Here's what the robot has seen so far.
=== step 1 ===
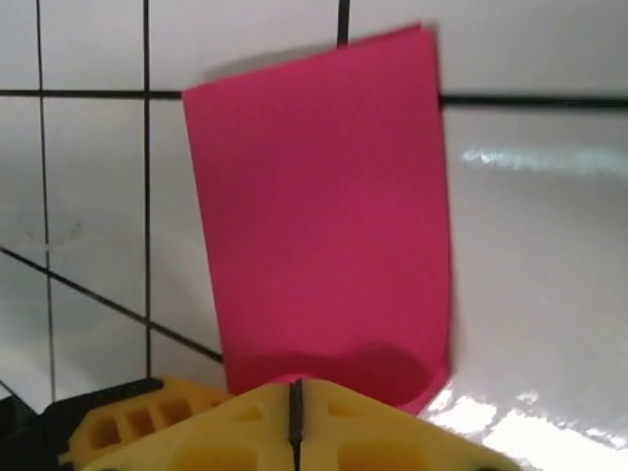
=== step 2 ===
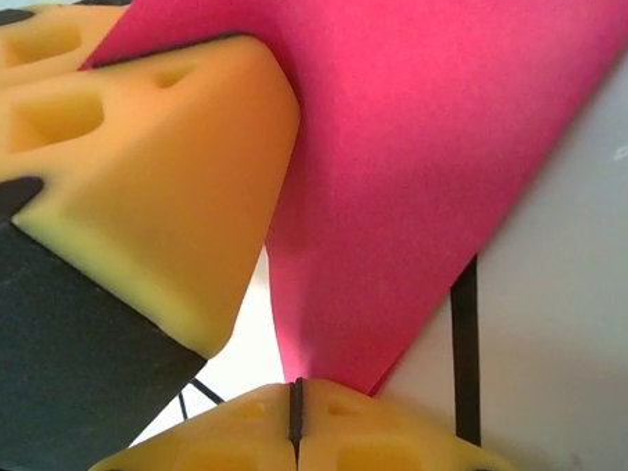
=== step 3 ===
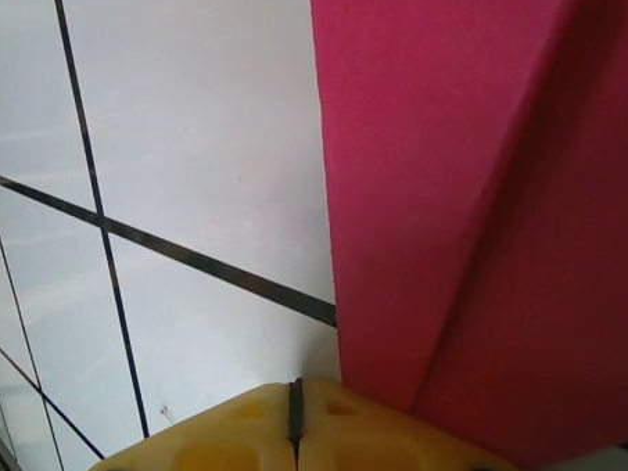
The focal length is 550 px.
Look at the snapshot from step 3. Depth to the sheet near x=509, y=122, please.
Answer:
The sheet near x=509, y=122 sits about 5.8 centimetres away.
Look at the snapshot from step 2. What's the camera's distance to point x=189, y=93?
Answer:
That's 6.2 centimetres.
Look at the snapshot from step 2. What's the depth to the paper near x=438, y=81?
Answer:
The paper near x=438, y=81 sits about 6.1 centimetres away.
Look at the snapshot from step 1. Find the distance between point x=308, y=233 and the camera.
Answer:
Estimated at 17.5 centimetres.
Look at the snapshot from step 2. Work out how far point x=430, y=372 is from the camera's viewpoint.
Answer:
Maybe 7.9 centimetres.
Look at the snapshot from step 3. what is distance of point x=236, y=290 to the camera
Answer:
It's about 10.2 centimetres away.
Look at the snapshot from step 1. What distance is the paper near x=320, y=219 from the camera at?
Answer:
17.1 centimetres, roughly.
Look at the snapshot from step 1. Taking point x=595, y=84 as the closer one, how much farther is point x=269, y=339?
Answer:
Depth difference is 7.5 centimetres.
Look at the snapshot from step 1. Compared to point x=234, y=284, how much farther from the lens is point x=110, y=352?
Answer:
About 6.8 centimetres.
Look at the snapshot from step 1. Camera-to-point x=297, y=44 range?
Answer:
About 16.8 centimetres from the camera.
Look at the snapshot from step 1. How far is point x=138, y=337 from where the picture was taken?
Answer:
About 25.1 centimetres.
